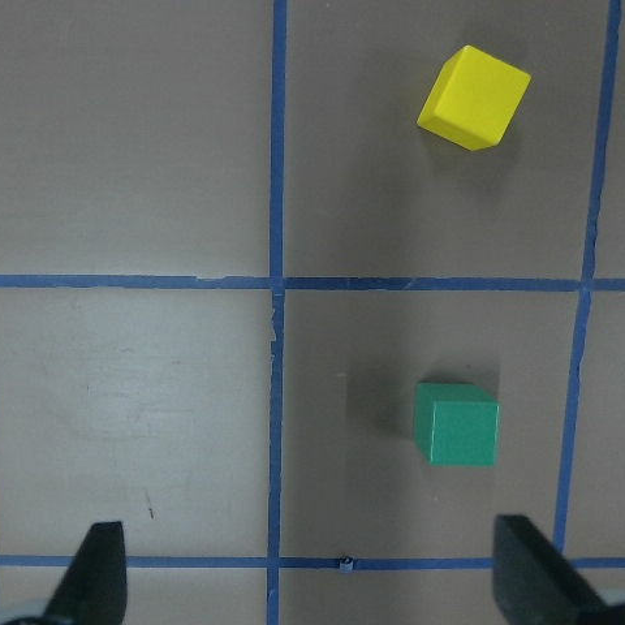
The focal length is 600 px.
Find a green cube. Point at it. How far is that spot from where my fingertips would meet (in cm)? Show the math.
Where the fingertips would meet: at (304, 531), depth ≈ 16.0 cm
Green cube: at (457, 416), depth ≈ 43.7 cm
Forward = object depth - fingertip depth = 43.7 - 16.0 = 27.7 cm
Right of the fingertips ≈ 13.2 cm
Down from the fingertips ≈ 1.6 cm
Distance = √(forward² + right² + down²) = √(27.7² + 13.2² + 1.6²) = 30.7 cm
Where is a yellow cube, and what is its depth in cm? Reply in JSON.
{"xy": [478, 91], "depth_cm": 39.7}
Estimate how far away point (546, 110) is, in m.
0.448
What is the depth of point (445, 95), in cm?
39.7
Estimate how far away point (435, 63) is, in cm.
44.2
